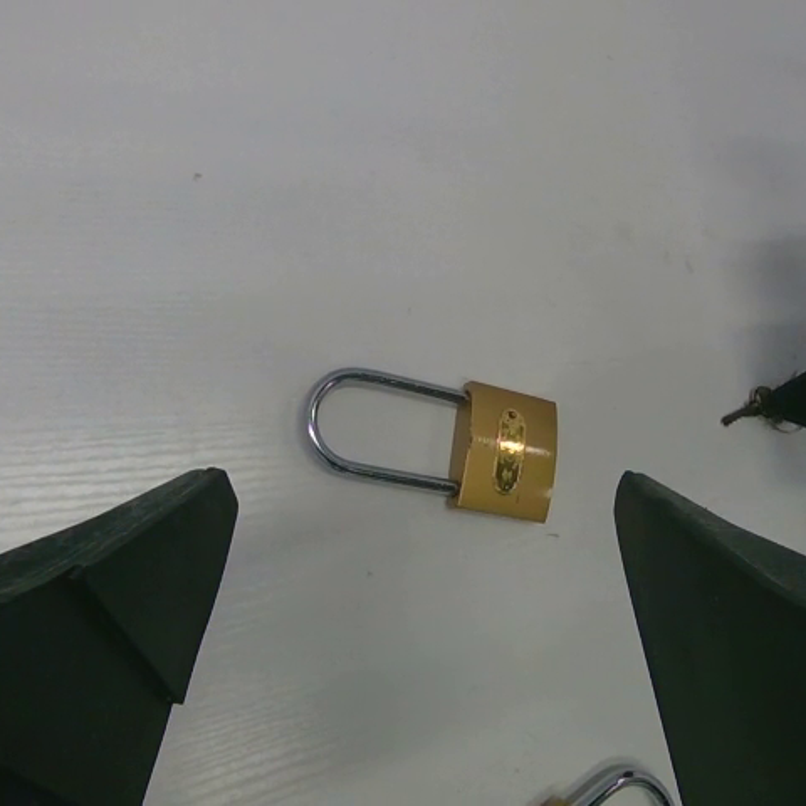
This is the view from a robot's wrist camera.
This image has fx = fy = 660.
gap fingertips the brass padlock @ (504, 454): 14cm
